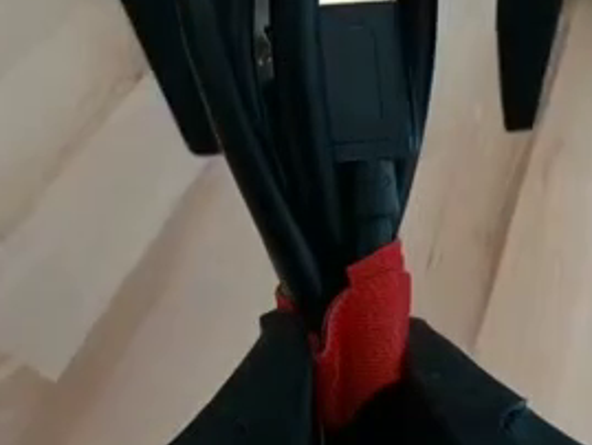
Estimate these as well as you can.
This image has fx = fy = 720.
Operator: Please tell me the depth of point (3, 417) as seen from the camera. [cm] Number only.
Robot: 24
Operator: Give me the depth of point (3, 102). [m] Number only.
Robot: 0.30
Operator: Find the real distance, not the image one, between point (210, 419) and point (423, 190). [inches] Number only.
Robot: 11
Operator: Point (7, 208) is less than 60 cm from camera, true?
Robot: Yes.
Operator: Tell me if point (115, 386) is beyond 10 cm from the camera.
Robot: Yes.
